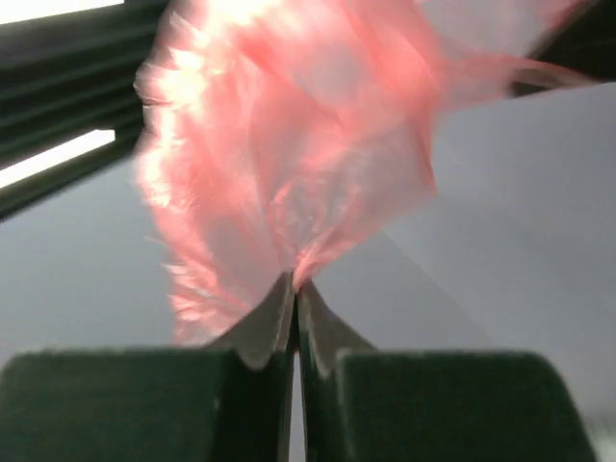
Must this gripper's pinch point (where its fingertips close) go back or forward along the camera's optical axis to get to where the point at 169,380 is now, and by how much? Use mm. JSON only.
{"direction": "back", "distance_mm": 118}

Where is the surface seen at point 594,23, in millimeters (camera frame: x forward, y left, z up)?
(199, -156, 112)

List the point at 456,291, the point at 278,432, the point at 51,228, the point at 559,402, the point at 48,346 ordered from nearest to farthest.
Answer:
the point at 559,402 < the point at 278,432 < the point at 48,346 < the point at 51,228 < the point at 456,291

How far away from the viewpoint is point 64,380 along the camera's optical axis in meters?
0.032

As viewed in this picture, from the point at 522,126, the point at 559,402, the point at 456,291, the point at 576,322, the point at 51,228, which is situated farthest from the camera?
the point at 456,291

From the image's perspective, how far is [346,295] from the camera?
0.736 metres

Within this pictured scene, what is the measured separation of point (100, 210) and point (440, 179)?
60.8cm

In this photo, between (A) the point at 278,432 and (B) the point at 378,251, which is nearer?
(A) the point at 278,432

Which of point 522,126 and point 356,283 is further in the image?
point 356,283

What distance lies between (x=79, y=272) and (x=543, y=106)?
73.2cm

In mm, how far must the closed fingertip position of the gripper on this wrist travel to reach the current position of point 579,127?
551

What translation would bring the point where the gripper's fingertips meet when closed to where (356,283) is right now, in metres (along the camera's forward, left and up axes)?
(0.608, -0.114, -0.080)

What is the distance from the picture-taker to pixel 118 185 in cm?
68.9

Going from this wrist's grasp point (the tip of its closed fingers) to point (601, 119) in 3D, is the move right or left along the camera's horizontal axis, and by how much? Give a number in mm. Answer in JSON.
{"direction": "right", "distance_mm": 396}

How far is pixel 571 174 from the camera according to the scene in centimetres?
54.6

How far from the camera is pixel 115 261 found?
61.6 cm

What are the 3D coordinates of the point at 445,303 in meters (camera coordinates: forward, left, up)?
(0.801, -0.308, -0.147)

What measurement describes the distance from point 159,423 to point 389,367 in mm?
19

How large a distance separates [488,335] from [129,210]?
75.9 cm

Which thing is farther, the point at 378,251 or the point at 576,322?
the point at 378,251

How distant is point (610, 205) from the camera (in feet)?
1.747

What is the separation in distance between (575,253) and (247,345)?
2.252 feet

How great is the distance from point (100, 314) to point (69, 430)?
61.7 cm

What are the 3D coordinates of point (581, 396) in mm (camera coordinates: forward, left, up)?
(718, -542, -311)

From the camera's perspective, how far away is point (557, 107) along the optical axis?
0.516 m

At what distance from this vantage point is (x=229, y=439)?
0.108ft

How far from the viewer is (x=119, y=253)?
62.5 cm
